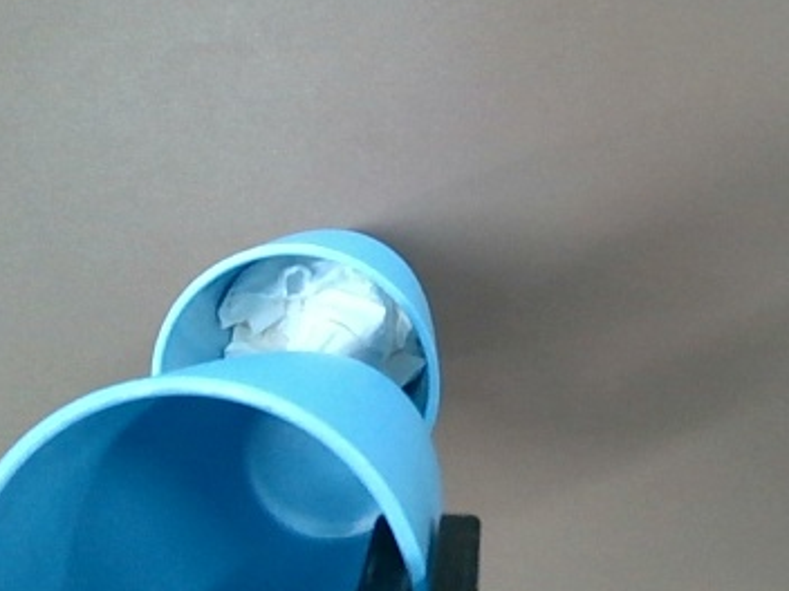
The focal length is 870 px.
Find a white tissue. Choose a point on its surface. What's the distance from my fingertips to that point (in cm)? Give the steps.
Where the fingertips would meet: pixel (432, 569), depth ≈ 16.4 cm
White tissue: pixel (288, 305), depth ≈ 27.9 cm
Forward = object depth - fingertip depth = 27.9 - 16.4 = 11.5 cm
Right of the fingertips ≈ -5.4 cm
Down from the fingertips ≈ -4.3 cm
Total distance = √(forward² + right² + down²) = √(11.5² + (-5.4)² + (-4.3)²) = 13.4 cm
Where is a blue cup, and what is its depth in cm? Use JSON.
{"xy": [207, 495], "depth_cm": 22.9}
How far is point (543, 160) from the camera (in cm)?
33.5
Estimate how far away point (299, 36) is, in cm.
32.8
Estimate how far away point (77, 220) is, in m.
0.338
